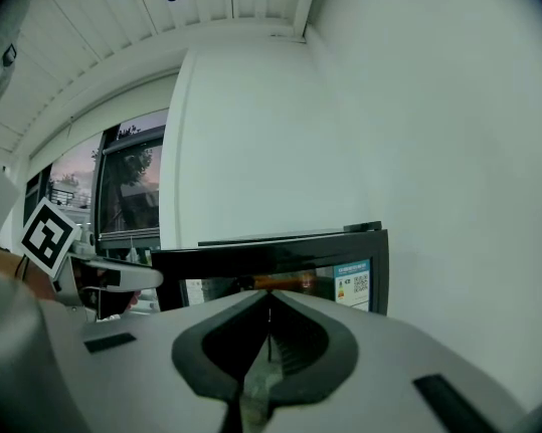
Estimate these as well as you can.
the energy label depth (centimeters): 22.1
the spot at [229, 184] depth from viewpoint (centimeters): 69.8
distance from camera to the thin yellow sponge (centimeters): not in this picture
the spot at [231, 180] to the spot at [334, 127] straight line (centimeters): 64.3
